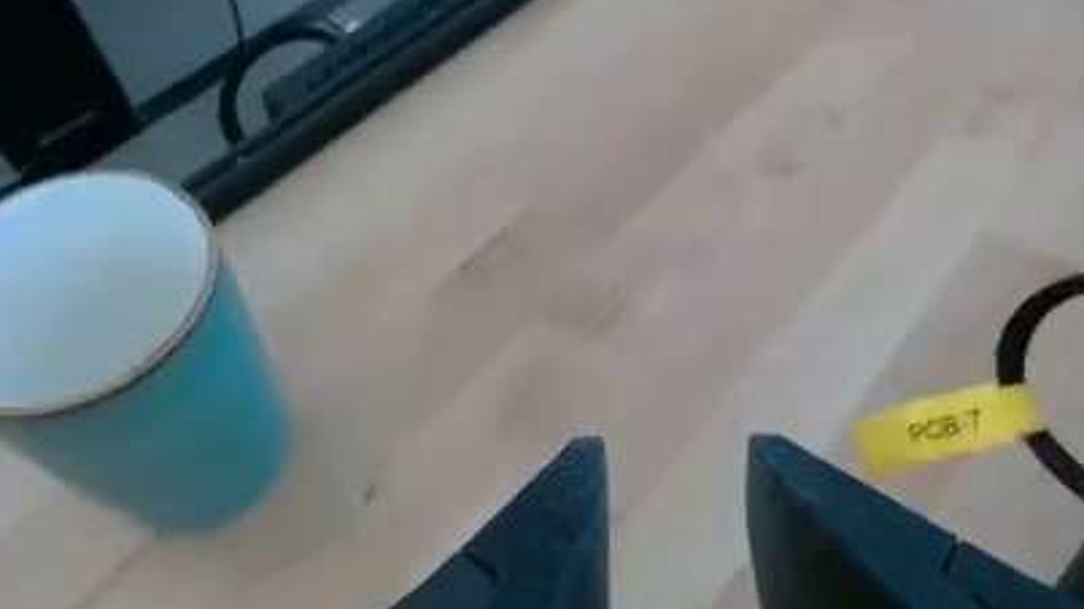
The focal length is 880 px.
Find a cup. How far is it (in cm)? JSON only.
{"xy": [82, 340], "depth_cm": 24.9}
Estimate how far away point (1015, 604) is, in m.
0.064
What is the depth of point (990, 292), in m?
0.408
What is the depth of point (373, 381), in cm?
37.7
